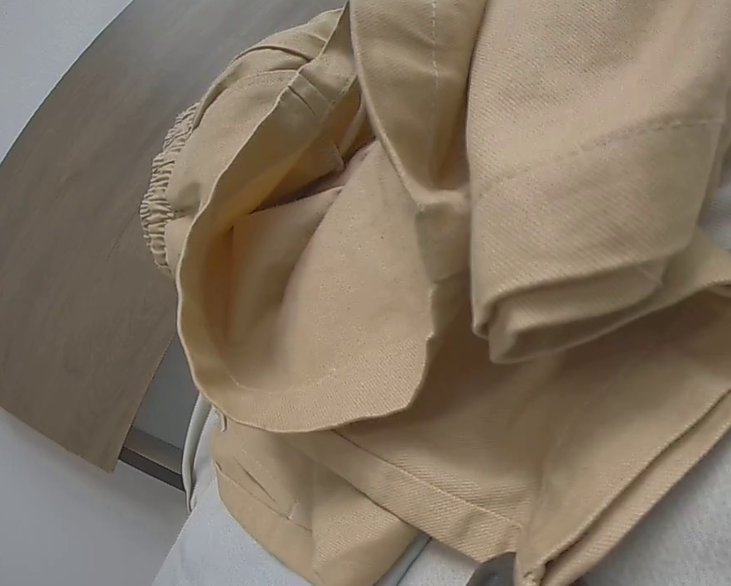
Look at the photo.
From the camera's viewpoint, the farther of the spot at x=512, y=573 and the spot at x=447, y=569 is the spot at x=447, y=569.
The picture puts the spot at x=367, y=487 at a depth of 10.4cm.
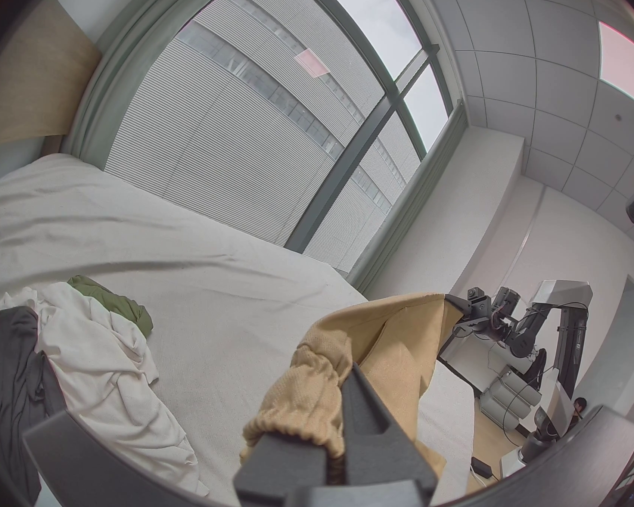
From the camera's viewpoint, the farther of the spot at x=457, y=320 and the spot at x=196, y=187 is the spot at x=196, y=187.
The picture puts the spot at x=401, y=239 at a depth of 210.3cm.
